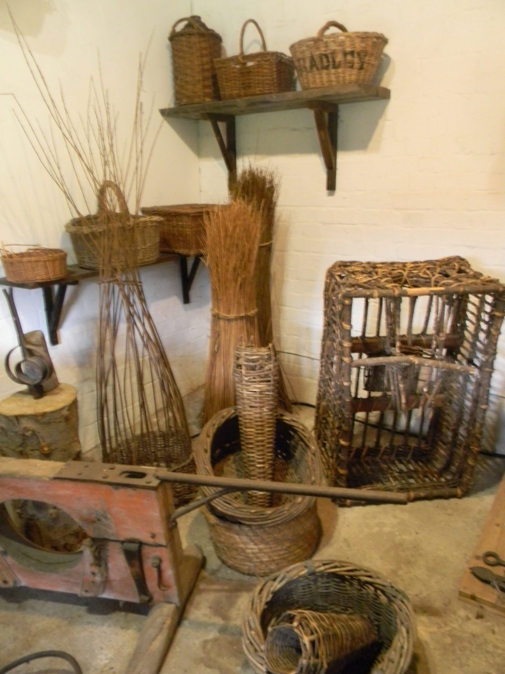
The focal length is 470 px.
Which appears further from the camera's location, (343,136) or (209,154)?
(209,154)

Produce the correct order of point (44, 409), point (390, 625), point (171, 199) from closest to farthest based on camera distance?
point (390, 625), point (44, 409), point (171, 199)

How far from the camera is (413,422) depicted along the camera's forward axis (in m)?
2.47

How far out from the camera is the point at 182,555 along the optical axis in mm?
1481

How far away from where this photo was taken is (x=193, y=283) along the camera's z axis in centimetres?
280

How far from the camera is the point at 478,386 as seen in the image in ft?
5.95

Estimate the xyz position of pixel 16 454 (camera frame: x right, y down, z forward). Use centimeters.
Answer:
(-83, 41, 165)

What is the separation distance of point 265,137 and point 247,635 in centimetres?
222

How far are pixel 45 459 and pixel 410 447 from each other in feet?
5.16

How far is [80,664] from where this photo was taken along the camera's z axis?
4.52 ft

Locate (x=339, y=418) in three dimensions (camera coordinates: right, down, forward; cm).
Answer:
(35, 33, 189)

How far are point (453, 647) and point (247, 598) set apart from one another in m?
0.64

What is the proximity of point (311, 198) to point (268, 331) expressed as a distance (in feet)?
2.40

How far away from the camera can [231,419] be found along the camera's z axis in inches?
76.6

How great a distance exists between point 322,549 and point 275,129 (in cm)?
199

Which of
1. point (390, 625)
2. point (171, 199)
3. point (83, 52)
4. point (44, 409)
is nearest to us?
point (390, 625)

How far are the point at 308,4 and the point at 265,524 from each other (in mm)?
2238

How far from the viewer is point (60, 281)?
1.79 metres

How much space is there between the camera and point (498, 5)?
1789 mm

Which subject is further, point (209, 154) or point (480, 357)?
point (209, 154)

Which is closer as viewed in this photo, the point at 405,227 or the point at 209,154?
the point at 405,227

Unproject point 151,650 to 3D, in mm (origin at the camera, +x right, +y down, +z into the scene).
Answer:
(-290, 896, 1343)

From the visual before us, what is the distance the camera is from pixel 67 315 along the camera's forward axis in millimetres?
2107
